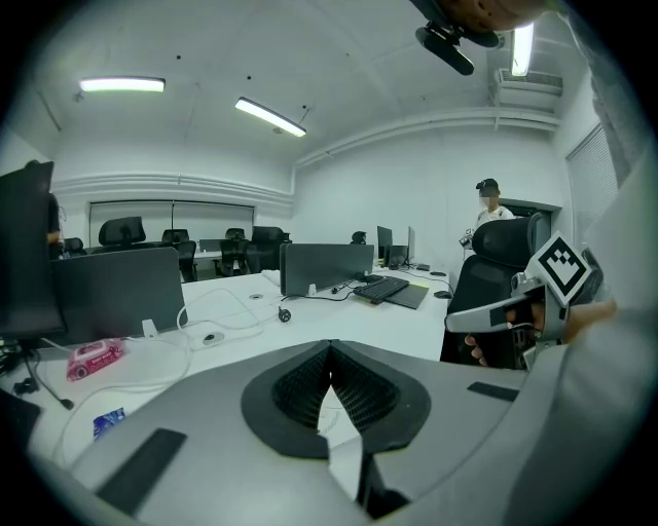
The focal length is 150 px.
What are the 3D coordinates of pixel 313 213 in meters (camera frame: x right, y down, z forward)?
(-0.340, -1.184, 3.432)

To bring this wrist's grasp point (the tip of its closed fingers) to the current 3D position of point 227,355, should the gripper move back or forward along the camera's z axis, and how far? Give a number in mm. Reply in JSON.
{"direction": "forward", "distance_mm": 195}

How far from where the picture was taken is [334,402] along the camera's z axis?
21.4cm

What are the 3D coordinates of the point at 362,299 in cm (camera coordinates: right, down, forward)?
(16.6, 16.7, 73.2)

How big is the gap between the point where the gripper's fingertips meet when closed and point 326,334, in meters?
0.366

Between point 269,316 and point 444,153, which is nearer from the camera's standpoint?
point 269,316

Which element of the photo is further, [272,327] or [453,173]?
[453,173]

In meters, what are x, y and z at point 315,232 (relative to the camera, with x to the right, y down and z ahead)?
(-0.289, -0.727, 3.436)

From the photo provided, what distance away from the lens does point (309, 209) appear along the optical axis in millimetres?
3484

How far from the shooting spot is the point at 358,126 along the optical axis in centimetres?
242.3

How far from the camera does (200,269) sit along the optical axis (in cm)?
238.0

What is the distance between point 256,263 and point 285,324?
3.521 feet

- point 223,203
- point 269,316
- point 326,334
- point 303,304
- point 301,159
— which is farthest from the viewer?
point 301,159

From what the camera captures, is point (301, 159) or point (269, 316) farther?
point (301, 159)

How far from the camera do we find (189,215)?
2.421m

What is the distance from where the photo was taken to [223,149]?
2.173 m

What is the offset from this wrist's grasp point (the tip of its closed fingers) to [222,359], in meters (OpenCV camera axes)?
(-0.255, 0.168, 0.182)

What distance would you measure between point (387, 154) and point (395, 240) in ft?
5.024

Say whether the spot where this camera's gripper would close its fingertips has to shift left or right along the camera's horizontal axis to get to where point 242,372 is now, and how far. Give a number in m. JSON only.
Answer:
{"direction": "left", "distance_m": 0.050}

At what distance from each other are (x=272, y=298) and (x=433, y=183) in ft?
8.422

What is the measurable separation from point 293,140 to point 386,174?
2127mm

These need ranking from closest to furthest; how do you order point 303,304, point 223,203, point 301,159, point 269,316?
point 269,316, point 303,304, point 223,203, point 301,159

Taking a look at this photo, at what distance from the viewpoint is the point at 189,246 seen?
158.3 cm

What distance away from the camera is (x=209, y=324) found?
0.422 metres

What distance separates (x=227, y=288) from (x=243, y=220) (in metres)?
3.109

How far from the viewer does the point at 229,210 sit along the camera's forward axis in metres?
3.014

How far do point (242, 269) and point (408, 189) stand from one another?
3.134m
